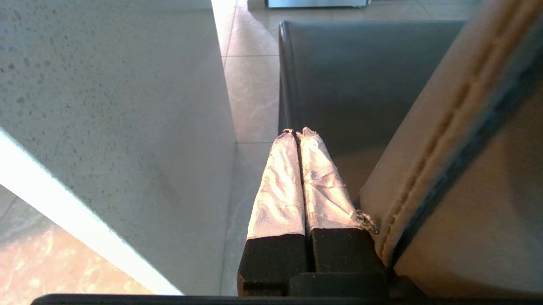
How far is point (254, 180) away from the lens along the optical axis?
34.71 inches

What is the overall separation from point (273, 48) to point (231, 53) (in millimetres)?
206

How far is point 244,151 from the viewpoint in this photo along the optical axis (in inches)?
37.27

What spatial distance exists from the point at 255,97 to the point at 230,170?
1.309 ft

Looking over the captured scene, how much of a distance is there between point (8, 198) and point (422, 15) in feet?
6.698

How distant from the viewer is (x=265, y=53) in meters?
1.323

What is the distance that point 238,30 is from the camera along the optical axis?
144.0 centimetres

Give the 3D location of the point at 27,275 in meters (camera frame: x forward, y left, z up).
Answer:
(0.699, 0.632, -0.307)

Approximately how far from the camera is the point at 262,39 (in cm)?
139.3

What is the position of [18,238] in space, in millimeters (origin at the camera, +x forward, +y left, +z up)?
(754, 709, -230)

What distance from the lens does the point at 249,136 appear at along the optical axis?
3.264ft

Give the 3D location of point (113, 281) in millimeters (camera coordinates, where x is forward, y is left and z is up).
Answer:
(692, 408, -320)

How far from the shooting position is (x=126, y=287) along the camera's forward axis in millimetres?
685

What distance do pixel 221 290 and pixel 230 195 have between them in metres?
0.268

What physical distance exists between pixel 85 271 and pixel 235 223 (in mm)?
404

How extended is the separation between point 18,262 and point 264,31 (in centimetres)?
133.6

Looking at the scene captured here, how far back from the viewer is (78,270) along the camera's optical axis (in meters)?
0.706

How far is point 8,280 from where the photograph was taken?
2.268 feet
